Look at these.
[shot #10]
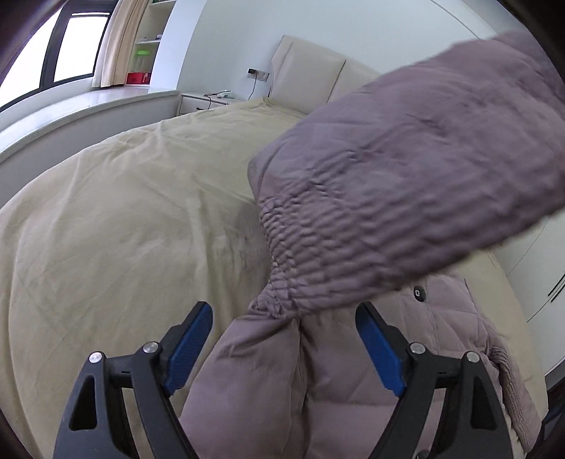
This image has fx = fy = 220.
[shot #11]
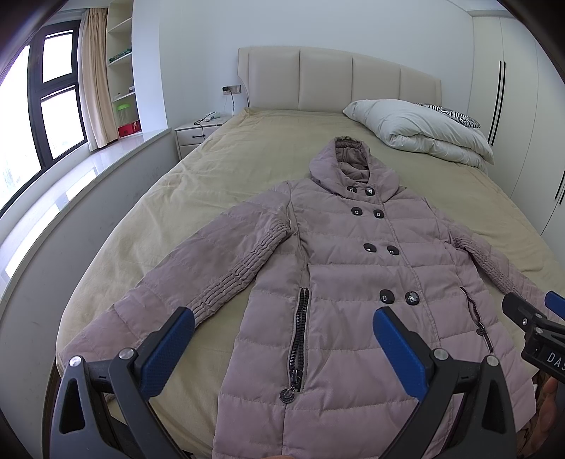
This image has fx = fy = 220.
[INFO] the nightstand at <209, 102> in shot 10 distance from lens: 1.30 m
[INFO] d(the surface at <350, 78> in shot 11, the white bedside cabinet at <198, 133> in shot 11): 1.36 m
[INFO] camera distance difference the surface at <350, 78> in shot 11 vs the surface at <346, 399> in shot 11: 1.11 m
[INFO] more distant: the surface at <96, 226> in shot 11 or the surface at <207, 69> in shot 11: The surface at <207, 69> in shot 11
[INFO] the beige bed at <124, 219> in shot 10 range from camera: 0.18 m
